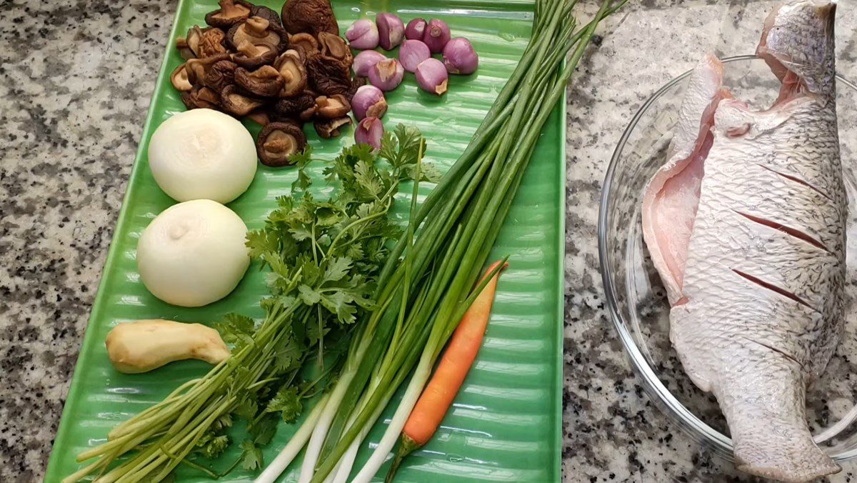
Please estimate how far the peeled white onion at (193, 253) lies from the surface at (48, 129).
0.196 metres
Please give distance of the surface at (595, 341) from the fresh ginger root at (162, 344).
0.272 metres
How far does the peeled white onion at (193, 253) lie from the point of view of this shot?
0.548 metres
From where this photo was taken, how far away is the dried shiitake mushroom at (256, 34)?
0.626 metres
